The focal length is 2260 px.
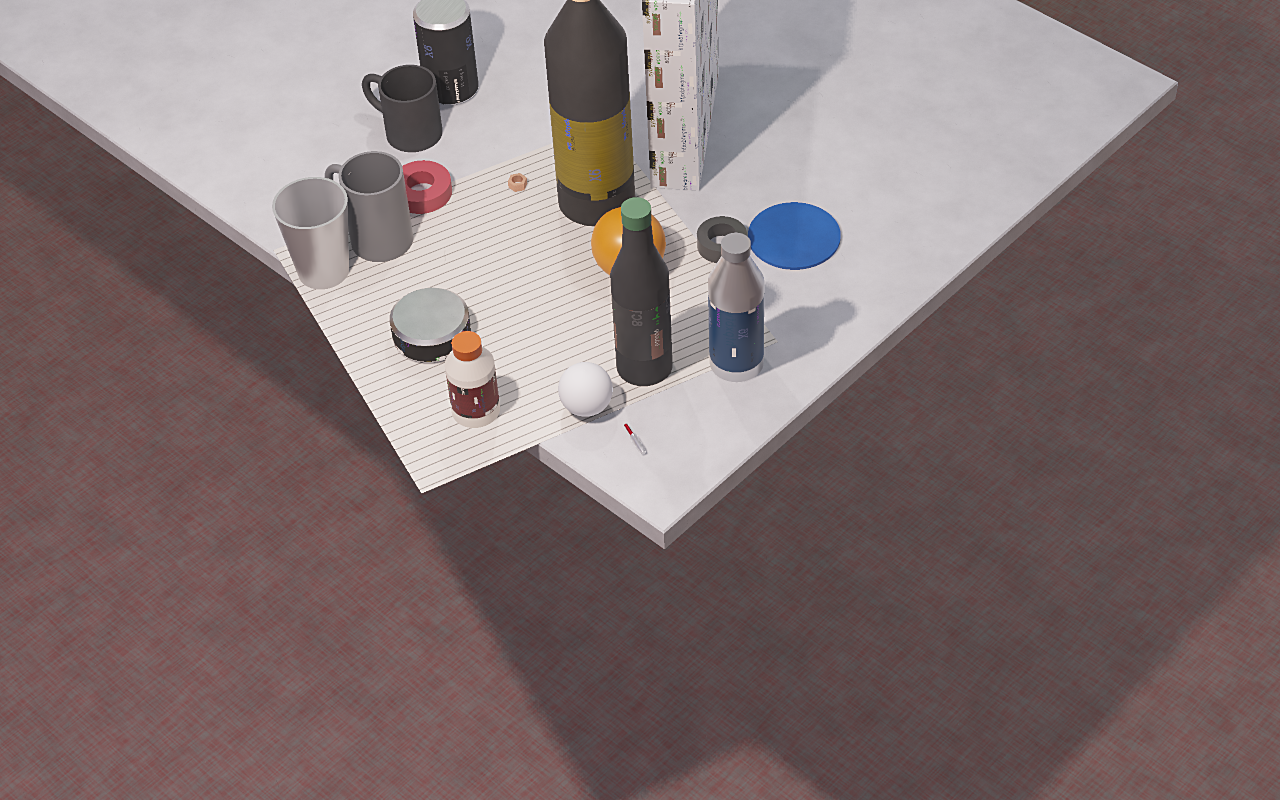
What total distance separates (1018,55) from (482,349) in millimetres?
820

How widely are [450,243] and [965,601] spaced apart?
3.436 ft

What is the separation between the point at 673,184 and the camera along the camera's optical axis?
257.4 centimetres

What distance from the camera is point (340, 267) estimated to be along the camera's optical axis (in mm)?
2481

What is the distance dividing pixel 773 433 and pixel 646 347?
0.519ft

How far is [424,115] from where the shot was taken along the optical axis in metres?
2.603

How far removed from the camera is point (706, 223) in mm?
2514

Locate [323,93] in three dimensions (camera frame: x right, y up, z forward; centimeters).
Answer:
(-37.9, 36.7, 271.3)

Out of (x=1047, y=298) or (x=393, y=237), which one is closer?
(x=393, y=237)

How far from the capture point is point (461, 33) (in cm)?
261.6

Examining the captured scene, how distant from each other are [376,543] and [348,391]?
0.306 m

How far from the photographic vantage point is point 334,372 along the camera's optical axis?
3.529 meters

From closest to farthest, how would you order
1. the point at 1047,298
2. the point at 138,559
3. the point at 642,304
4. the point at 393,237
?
the point at 642,304 → the point at 393,237 → the point at 138,559 → the point at 1047,298

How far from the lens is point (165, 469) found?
3412 millimetres

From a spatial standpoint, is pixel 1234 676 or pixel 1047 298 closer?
pixel 1234 676

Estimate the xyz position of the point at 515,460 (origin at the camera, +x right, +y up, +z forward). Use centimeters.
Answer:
(-18.7, -9.1, 339.7)

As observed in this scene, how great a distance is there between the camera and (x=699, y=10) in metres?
2.430
